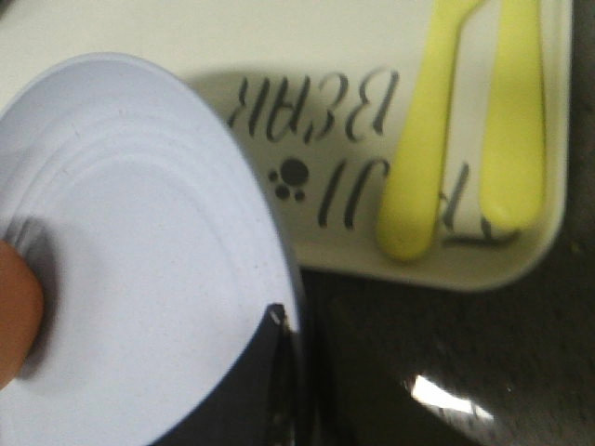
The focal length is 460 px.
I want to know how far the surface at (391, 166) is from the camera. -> The depth is 7.4 in.
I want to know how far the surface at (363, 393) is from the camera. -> The depth is 2.9 in.
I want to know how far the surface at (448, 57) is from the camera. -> The depth is 7.3 in.
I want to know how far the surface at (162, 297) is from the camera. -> The depth is 5.7 in.
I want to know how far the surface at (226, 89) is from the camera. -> The depth is 9.0 in.
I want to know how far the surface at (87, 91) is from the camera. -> The depth is 6.1 in.
